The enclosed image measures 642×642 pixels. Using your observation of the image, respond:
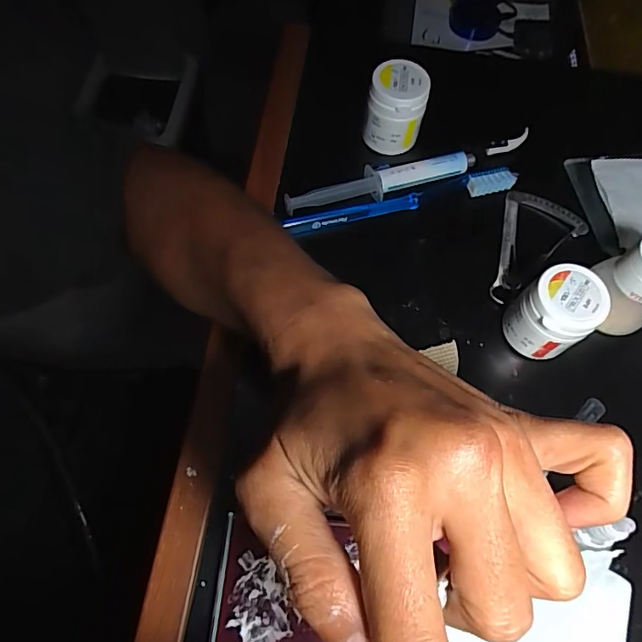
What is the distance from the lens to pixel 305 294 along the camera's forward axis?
0.687 feet

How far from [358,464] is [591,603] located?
0.210m

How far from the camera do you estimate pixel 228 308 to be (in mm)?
235

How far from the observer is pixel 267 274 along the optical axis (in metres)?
0.221

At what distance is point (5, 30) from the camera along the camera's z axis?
157.7 centimetres

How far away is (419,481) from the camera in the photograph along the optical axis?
0.421ft

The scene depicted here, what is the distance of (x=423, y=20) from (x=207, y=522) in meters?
0.788

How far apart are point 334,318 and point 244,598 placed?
0.156 metres

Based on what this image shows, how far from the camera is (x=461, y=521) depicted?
135 mm

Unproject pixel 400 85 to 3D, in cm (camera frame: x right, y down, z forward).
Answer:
(5.6, -16.7, 33.7)

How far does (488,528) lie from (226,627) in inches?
6.68

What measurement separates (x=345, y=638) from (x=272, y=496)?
43 mm

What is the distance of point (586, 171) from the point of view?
376mm

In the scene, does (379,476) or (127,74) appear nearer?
(379,476)

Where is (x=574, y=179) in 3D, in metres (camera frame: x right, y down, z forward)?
(0.201, -0.112, 0.377)

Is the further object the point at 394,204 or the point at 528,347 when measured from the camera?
the point at 394,204

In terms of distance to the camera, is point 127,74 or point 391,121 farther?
point 127,74

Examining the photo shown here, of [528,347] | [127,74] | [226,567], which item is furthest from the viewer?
[127,74]

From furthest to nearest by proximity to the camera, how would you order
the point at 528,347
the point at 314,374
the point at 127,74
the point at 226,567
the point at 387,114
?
the point at 127,74
the point at 387,114
the point at 528,347
the point at 226,567
the point at 314,374

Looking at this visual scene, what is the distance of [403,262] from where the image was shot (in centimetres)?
35.7

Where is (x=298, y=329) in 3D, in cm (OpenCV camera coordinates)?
(-0.9, 0.3, 19.5)

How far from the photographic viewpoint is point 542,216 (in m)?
0.363
